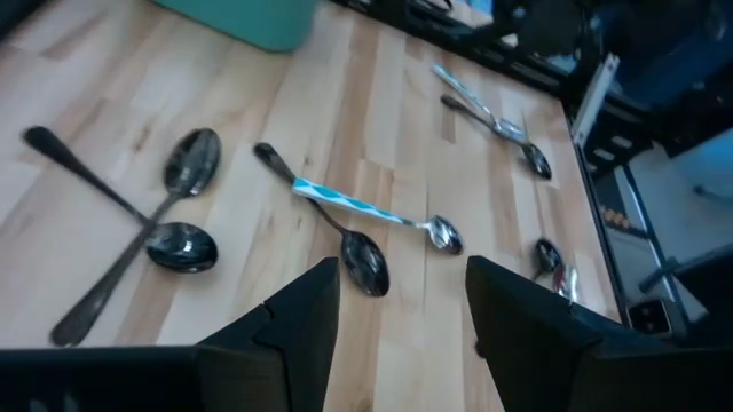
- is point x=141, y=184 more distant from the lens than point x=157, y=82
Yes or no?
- No.
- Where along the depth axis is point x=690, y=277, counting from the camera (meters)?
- Around 1.796 m.
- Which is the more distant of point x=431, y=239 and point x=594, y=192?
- Point x=594, y=192 is farther.
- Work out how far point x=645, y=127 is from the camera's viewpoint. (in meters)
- Somewhere near 0.710 m.
